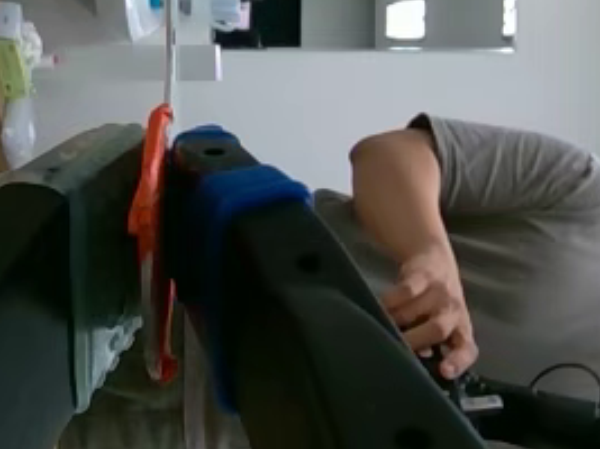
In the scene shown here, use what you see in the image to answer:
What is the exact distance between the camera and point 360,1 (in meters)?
2.560

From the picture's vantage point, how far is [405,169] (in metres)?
0.983

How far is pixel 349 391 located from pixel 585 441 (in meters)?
0.976

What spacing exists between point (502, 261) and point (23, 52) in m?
1.421

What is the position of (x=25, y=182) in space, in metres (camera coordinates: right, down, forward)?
(-0.032, -0.005, 0.101)

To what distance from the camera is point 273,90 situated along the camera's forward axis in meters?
2.421

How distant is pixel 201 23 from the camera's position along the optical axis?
237.4 centimetres

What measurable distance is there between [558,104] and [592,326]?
150.0 cm

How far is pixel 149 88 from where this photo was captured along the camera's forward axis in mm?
2308

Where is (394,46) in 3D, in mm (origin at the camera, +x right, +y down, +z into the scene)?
(272, -520, 2536)

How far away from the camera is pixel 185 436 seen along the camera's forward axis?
1149mm

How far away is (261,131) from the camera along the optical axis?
2.441 metres

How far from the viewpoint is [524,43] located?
2421 millimetres

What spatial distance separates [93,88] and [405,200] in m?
1.536

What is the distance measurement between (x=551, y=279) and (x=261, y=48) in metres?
1.565

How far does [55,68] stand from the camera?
7.512 feet

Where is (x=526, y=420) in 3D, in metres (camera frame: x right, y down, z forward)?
(0.240, 0.207, 0.977)
